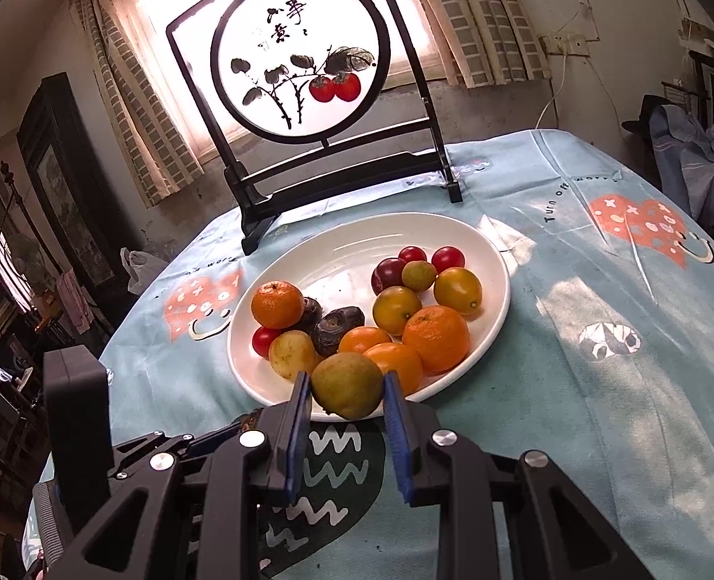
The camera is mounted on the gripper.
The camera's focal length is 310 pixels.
Quick one: depth of point (366, 53)?
About 13.0 inches
Point (198, 170) vs point (307, 263), which is nearer the lens?
Point (307, 263)
From the camera's point of view, which is nearer: point (544, 274) or point (480, 256)?
Point (544, 274)
Would you say point (124, 307) sits under 25 inches away from the camera? (yes/no)
No
What's the distance to point (309, 113) from the camera position?
About 16.5 inches
Distance between point (544, 274) and point (366, 53) please
About 14.1 inches
